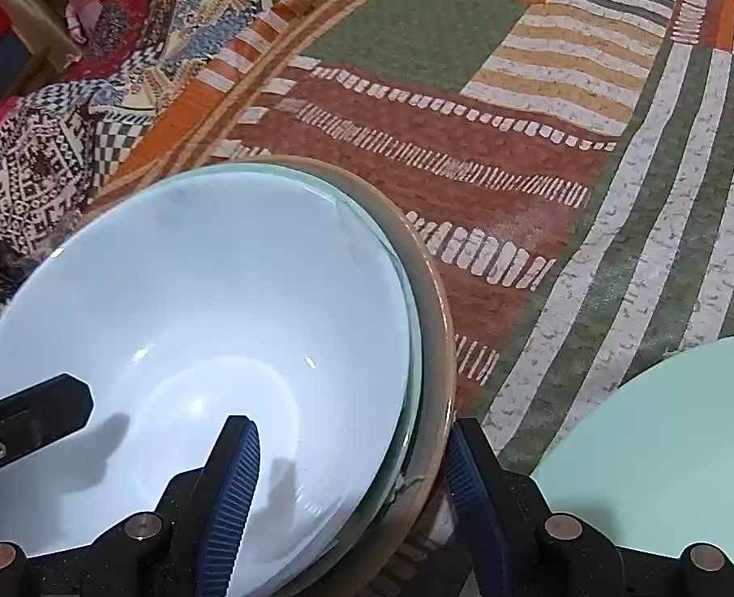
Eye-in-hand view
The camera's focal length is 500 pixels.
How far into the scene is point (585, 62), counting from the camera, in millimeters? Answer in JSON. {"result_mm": 219}
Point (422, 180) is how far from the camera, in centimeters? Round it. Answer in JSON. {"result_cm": 21}
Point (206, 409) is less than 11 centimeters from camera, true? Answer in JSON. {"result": false}
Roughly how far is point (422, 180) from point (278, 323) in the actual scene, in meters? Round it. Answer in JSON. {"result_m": 0.09}
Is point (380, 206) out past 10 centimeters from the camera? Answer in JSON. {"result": true}
